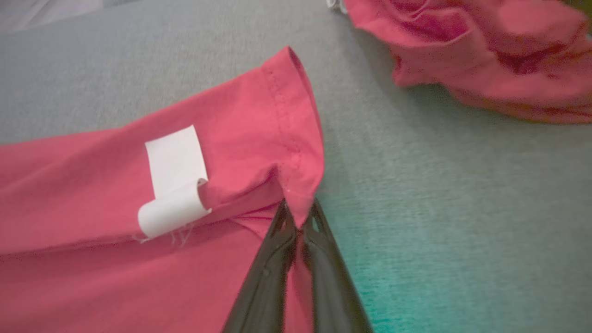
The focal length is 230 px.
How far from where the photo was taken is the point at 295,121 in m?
0.110

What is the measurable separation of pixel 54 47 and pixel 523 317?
39.6cm

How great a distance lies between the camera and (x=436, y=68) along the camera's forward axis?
10.3 centimetres

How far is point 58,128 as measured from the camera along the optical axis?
0.147 meters

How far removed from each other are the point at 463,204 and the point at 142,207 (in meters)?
0.154

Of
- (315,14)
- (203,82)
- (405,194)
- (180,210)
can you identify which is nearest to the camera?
(180,210)

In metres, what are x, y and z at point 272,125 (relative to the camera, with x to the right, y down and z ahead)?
(-0.011, -0.029, 0.110)

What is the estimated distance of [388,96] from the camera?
14.6cm

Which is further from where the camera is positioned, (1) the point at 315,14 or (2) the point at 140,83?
(1) the point at 315,14

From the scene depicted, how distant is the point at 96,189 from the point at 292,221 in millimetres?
100

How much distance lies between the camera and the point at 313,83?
153mm

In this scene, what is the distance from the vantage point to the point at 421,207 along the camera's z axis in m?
0.116

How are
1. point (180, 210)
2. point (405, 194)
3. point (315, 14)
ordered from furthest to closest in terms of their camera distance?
1. point (315, 14)
2. point (405, 194)
3. point (180, 210)

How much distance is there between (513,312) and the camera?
0.097 m

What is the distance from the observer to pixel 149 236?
0.097m

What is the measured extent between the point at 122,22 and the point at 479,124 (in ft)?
1.031

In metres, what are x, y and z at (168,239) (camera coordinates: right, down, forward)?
(-0.062, 0.027, 0.110)

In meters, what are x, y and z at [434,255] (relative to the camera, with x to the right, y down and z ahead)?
(0.066, 0.034, 0.107)

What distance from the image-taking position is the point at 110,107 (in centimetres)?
15.2

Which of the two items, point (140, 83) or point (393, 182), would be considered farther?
point (140, 83)

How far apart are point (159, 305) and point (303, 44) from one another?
7.48 inches

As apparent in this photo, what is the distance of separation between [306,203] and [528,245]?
0.114 meters

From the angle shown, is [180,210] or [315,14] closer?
[180,210]
